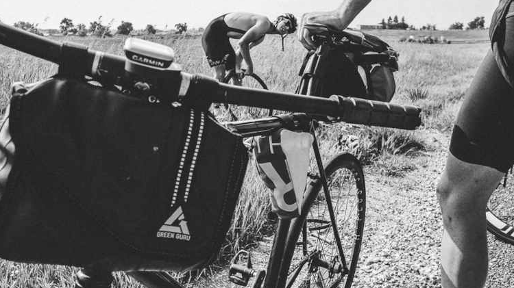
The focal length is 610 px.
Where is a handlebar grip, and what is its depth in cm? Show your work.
Position in the image: (377, 113)
Opposite edges: (329, 98), (421, 120)
Size in the image = sqrt((421 - 329)^2 + (120 - 98)^2) = 95 px
Actual size: about 11.5 cm
Distance from the camera = focal length * actual size / size in the image = 610 * 11.5 / 95 = 73.8 cm
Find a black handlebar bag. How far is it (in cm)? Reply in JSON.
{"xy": [109, 181], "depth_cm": 69.3}
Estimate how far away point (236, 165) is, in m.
0.717
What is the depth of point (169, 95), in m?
0.701
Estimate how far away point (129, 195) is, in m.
0.696
